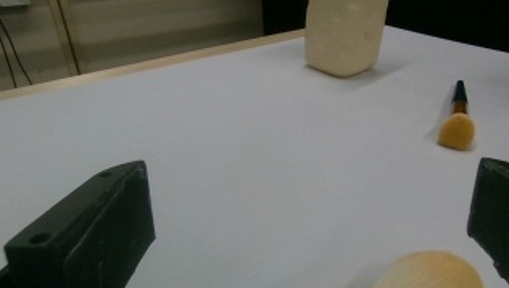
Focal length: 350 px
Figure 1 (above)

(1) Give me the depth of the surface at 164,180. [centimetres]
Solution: Approximately 26.6 cm.
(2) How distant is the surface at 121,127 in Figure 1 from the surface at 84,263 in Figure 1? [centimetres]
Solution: Approximately 28.9 cm.
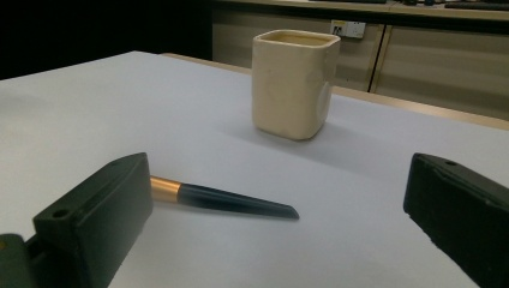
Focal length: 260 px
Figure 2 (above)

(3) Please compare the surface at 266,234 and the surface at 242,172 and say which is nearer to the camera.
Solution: I'd say the surface at 266,234.
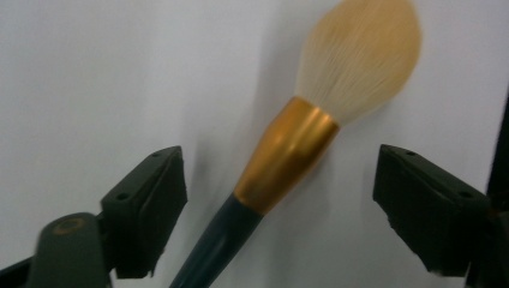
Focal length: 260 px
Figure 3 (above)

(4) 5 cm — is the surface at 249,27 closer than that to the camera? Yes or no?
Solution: No
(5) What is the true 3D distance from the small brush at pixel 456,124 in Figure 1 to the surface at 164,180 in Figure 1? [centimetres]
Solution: ~25.3 cm
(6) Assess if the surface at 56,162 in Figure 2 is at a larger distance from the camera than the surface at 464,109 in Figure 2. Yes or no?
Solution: No
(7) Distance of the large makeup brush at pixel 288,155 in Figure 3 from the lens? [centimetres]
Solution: It's 9.7 cm away.
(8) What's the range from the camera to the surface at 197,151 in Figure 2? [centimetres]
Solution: It's about 28.3 cm away.
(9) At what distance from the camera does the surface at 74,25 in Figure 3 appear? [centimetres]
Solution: Looks like 11.7 cm.
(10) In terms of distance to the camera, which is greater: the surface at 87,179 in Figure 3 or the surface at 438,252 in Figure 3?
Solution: The surface at 87,179 in Figure 3, it's more distant.
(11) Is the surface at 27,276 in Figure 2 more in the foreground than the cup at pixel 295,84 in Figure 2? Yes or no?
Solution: Yes
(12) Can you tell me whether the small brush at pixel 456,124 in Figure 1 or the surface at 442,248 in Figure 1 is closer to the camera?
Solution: The surface at 442,248 in Figure 1.
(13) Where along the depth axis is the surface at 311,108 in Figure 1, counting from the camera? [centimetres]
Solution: That's 37.1 cm.
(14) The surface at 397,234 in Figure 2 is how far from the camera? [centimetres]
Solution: 19.4 cm from the camera.
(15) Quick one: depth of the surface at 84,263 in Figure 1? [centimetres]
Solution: Around 6.6 cm.
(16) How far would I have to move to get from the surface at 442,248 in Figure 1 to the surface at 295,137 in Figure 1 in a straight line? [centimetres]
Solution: Around 15.5 cm.
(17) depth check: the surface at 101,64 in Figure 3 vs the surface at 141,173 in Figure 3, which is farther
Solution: The surface at 101,64 in Figure 3.
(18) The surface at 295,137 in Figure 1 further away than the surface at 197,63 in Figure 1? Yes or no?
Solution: No
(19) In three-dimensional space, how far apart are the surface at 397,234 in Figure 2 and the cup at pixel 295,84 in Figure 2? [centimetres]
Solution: It comes to 16.1 cm.
